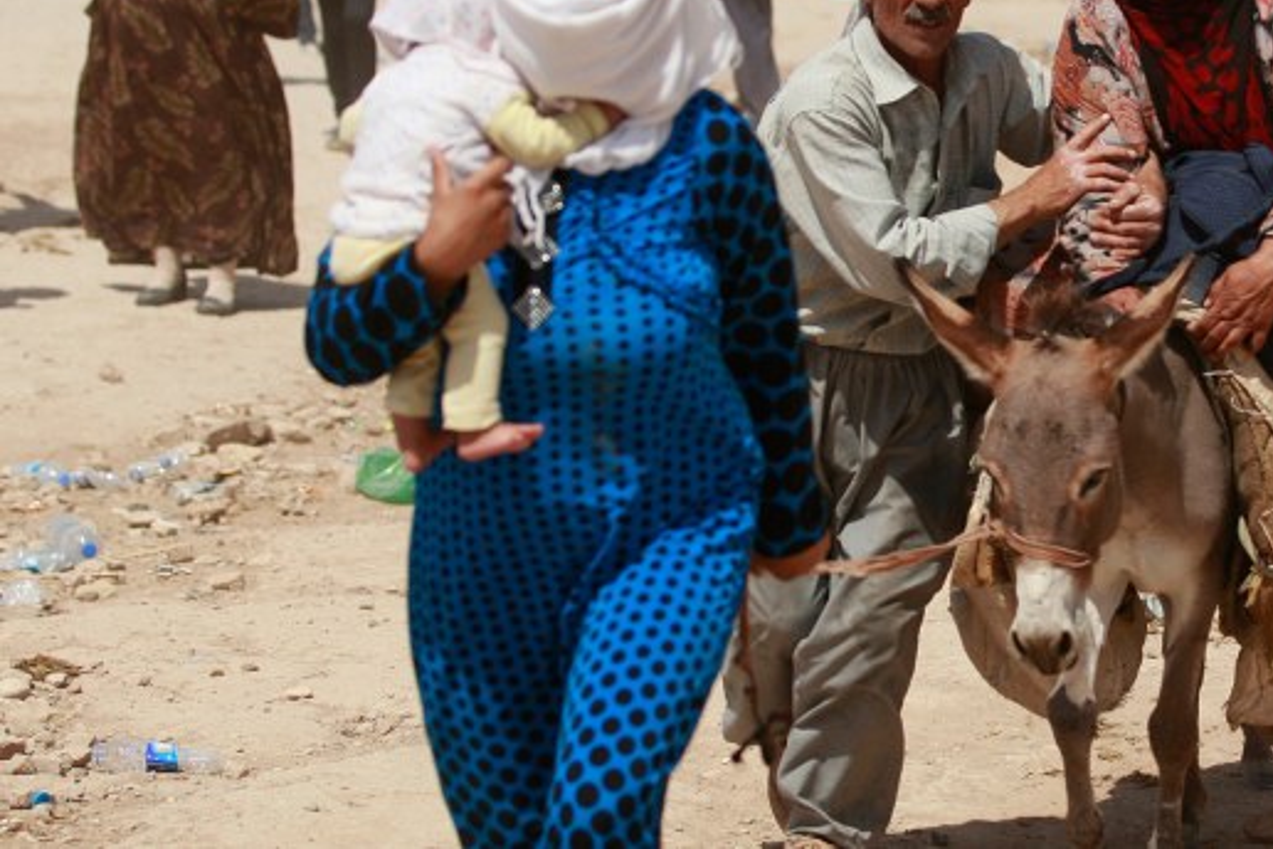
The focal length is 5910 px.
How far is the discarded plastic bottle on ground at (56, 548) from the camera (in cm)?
1572.7
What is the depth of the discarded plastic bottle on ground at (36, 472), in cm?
1701.6
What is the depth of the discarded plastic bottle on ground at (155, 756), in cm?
1236.2
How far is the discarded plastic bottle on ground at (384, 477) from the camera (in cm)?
1714.0
